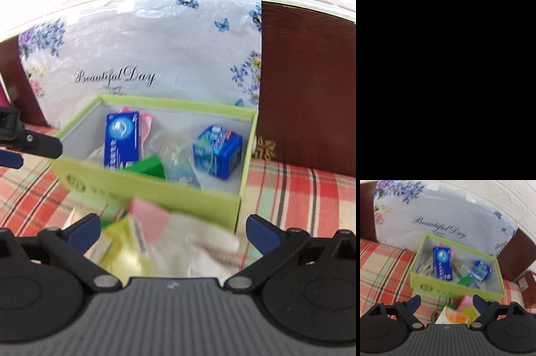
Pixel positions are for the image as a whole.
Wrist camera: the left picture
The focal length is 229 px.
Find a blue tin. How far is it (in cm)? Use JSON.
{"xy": [218, 154], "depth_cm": 29.2}
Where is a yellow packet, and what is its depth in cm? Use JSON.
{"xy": [126, 247], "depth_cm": 21.0}
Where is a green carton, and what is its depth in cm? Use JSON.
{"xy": [146, 165], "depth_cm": 28.3}
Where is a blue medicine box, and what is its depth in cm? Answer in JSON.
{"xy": [121, 136], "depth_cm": 34.9}
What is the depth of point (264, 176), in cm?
32.0
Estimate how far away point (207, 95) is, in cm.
31.8
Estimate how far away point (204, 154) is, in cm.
30.8
